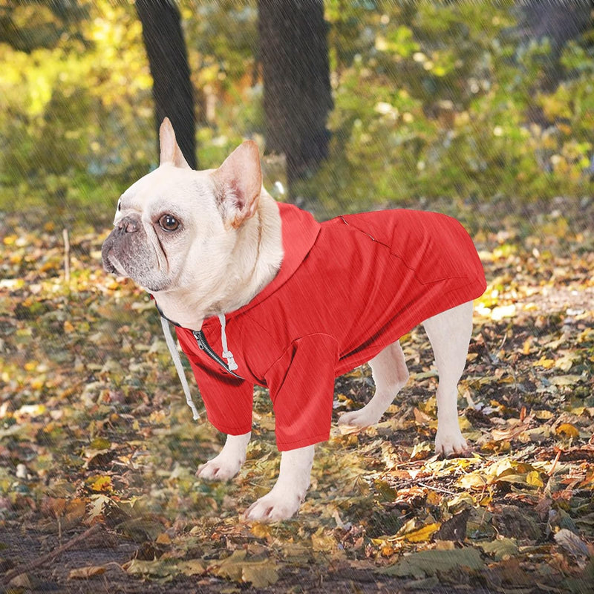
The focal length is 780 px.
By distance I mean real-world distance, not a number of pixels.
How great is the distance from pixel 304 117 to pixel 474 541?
4984mm

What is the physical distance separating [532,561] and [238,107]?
7.02 meters

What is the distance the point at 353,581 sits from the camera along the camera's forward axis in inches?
117

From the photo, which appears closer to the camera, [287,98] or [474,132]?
[287,98]

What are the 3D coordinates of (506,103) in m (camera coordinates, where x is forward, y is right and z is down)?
(9.30, 2.51, -2.32)

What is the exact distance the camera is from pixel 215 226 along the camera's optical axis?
3.12 m

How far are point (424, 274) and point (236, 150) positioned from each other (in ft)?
3.73

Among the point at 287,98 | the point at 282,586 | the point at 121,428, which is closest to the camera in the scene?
the point at 282,586

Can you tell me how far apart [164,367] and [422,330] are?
1745 mm

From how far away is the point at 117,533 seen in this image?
3455mm

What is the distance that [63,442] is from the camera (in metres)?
4.39

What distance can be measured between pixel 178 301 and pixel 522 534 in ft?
5.70

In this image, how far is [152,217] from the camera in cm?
305

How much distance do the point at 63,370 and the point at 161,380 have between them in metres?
0.74

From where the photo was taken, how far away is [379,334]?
3.61m

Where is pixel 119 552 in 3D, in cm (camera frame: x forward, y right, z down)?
(331, -76, 109)

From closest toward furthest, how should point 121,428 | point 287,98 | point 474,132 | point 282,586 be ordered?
point 282,586, point 121,428, point 287,98, point 474,132

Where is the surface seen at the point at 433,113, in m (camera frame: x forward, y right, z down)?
(9.23, 1.62, -2.18)

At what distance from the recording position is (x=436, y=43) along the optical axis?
31.1ft

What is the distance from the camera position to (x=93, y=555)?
10.8 feet

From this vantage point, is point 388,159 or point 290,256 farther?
point 388,159

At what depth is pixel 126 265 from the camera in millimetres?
3113

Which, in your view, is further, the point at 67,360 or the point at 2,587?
the point at 67,360
